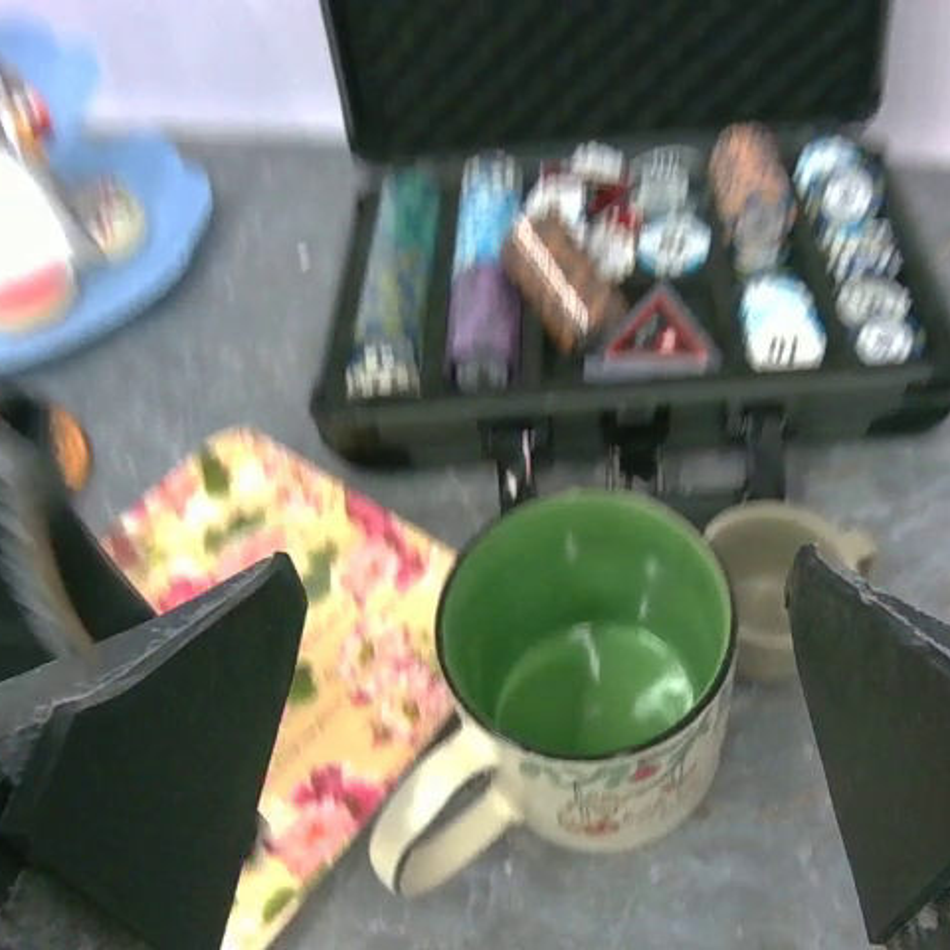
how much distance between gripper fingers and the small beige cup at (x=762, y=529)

24.3cm away.

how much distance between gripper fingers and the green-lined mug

24.2cm away.

